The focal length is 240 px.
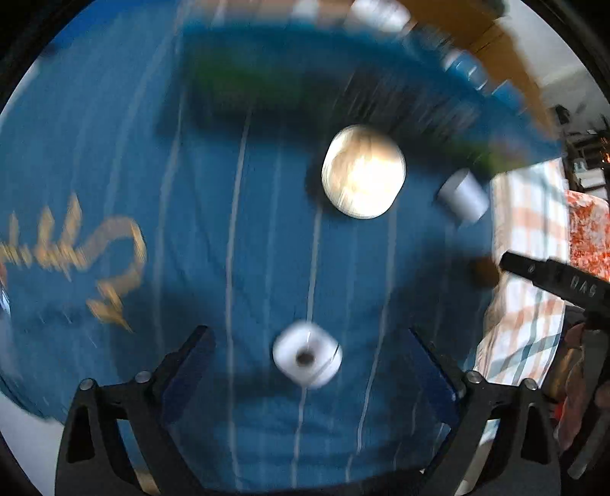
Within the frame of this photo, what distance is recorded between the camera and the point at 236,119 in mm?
191

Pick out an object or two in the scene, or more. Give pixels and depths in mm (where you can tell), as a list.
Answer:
- white cylinder (463,196): 192 mm
- blue cloth (190,228): 187 mm
- gold round tin (363,171)

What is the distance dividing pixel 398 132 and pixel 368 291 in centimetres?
16.3

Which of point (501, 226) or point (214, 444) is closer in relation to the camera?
point (214, 444)

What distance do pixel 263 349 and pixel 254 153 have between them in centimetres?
17.5

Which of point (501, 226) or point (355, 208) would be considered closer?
point (355, 208)

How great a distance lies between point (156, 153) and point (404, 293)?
281 mm

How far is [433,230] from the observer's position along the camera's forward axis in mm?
211

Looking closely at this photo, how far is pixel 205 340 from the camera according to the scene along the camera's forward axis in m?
0.097

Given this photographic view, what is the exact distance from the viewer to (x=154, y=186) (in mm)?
182

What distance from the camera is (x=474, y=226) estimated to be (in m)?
0.219

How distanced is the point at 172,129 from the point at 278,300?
20.3 centimetres

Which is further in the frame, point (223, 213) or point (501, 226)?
point (501, 226)

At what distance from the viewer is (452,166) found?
21.6cm

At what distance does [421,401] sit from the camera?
0.681 ft

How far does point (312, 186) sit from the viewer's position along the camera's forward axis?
0.199 metres

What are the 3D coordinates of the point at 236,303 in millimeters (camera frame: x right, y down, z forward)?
(-60, 37, 190)

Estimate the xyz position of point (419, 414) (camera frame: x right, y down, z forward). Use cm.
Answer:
(13.4, 18.4, 20.7)
